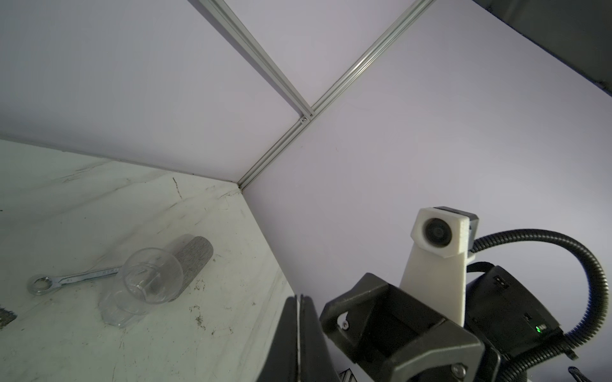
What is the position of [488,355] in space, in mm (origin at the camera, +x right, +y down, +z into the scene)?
(129, 107, 147)

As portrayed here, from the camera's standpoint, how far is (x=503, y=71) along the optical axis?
589mm

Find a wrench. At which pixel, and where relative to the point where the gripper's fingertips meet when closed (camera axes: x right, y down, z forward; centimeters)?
(71, 279), offset (-32.9, 7.3, 21.5)

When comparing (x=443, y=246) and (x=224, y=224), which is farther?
(x=224, y=224)

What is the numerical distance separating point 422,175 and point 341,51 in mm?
429

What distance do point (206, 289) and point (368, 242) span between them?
489 mm

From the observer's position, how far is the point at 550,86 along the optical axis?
547 mm

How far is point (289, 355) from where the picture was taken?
0.208 ft

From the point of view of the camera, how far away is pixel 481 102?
23.79 inches

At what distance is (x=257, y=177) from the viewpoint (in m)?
0.899

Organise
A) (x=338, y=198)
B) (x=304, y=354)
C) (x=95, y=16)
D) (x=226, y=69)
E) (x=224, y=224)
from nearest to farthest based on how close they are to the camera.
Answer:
(x=304, y=354)
(x=95, y=16)
(x=226, y=69)
(x=224, y=224)
(x=338, y=198)

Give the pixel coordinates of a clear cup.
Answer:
(150, 276)

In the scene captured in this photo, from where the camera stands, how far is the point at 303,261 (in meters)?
0.790

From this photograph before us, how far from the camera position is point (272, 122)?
740mm

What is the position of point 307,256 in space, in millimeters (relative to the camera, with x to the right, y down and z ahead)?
(26, 234, 784)

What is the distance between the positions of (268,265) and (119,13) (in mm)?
636

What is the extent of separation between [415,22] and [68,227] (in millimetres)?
988

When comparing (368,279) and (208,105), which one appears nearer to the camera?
(368,279)

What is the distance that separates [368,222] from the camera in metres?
0.708
